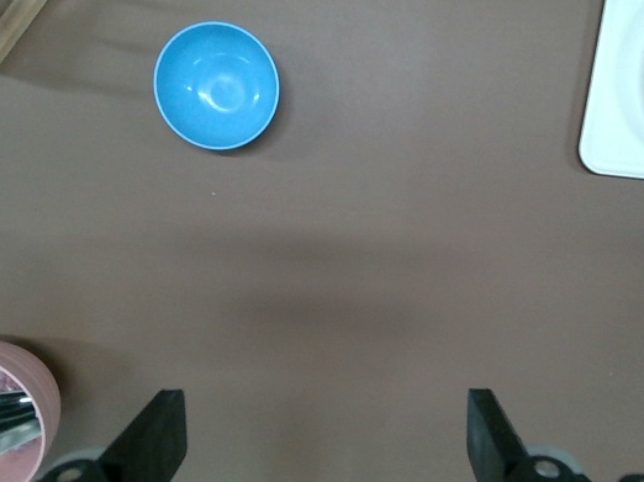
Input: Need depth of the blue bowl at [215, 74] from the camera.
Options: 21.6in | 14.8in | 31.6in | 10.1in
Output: 21.6in
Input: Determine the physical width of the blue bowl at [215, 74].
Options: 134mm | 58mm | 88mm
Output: 134mm
